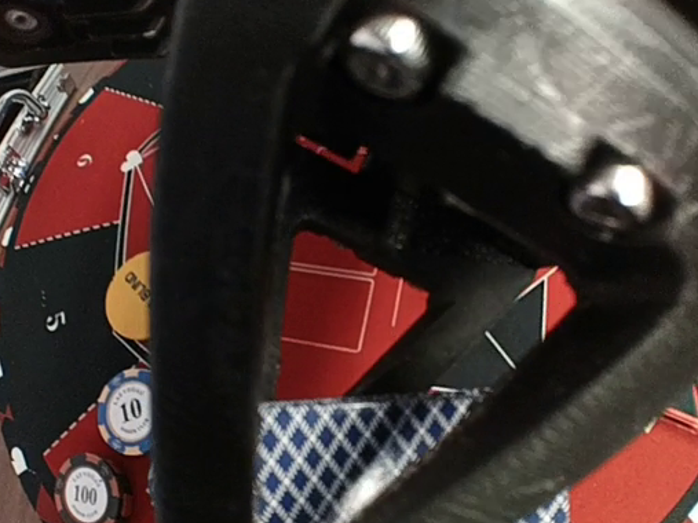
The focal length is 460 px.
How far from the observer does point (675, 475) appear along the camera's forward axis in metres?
0.152

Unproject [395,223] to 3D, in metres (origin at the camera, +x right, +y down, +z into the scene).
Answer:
(0.010, -0.008, 0.098)

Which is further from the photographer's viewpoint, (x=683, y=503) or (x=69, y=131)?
(x=69, y=131)

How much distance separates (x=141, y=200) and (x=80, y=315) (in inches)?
2.96

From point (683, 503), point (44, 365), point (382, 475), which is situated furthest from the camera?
point (44, 365)

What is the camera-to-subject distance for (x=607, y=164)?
3.1 cm

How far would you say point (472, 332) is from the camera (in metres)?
0.098

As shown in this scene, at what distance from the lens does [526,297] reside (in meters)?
0.199

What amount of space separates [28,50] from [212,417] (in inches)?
3.77

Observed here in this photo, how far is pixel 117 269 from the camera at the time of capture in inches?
9.22

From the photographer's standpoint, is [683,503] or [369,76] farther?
[683,503]

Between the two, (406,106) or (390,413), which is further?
(390,413)

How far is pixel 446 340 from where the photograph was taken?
0.316 feet

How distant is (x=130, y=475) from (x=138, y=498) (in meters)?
0.012

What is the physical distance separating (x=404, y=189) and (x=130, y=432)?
0.543 ft

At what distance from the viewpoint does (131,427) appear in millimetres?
183

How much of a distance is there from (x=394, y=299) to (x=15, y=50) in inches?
6.78

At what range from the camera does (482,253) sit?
10.0 centimetres

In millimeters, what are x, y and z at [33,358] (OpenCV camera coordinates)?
(-178, 51, 216)

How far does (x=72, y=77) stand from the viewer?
32.1cm

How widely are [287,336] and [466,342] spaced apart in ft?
0.397

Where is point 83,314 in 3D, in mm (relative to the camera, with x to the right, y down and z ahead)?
(-145, 27, 224)

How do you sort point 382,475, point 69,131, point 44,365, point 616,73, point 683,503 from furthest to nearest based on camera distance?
point 69,131, point 44,365, point 683,503, point 382,475, point 616,73
